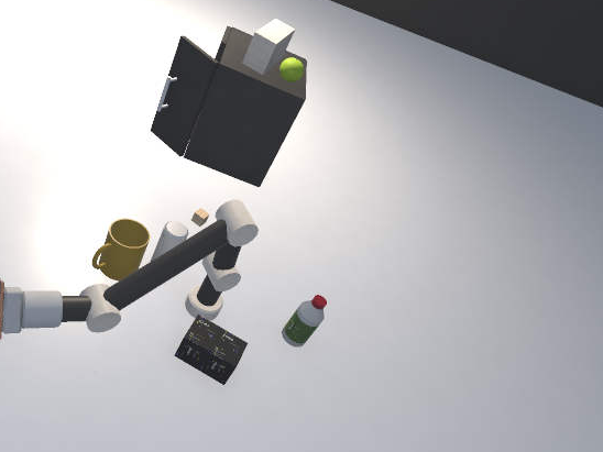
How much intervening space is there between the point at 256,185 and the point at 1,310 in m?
0.886

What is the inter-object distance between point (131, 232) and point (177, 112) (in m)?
0.480

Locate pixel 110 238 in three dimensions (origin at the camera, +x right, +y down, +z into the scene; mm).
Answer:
(-386, 24, 1062)

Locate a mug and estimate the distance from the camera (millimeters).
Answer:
(120, 255), 1072 millimeters

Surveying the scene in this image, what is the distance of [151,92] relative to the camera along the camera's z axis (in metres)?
1.728

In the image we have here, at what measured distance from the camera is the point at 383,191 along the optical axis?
1.928 meters

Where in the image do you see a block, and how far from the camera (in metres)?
(267,46), 1.396 metres

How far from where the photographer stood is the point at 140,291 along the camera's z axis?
94.1 centimetres

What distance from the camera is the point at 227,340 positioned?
105.4 cm

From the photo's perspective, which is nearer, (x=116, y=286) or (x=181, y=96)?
(x=116, y=286)

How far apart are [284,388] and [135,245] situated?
44.1cm

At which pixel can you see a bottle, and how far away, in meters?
(304,321), 1.169 meters

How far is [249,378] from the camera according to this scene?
3.596ft

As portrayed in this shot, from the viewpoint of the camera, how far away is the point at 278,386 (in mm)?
1117

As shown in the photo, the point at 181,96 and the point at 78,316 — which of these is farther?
the point at 181,96

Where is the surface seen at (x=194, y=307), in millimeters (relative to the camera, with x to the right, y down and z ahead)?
(-227, 172, 1125)

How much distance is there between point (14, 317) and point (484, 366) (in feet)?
3.796

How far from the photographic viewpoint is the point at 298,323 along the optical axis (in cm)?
117.9

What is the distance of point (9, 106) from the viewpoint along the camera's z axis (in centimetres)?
136.6
